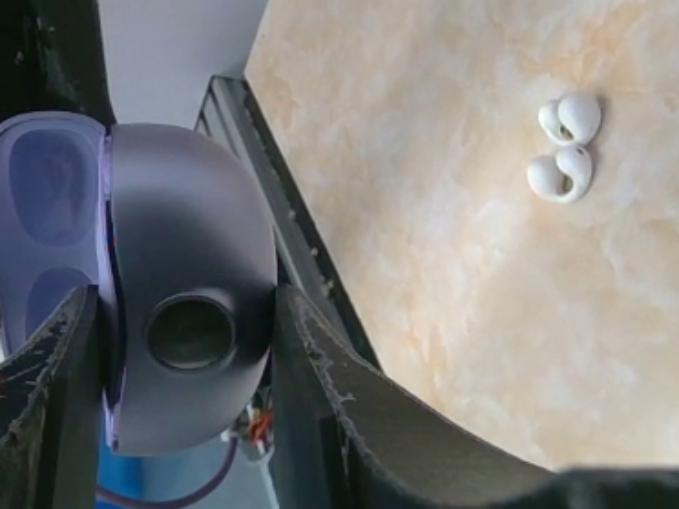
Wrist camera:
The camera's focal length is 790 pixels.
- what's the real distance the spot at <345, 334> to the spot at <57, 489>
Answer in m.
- Approximately 0.422 m.
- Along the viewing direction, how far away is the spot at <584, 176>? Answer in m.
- Approximately 0.335 m.
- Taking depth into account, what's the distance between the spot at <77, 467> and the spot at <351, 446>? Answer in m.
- Approximately 0.045 m.
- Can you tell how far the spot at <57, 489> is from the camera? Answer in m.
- Approximately 0.089 m.
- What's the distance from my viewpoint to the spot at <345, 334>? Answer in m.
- Approximately 0.509 m.
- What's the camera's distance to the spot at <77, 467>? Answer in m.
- Approximately 0.105 m.
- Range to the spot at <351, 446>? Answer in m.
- Approximately 0.080 m.
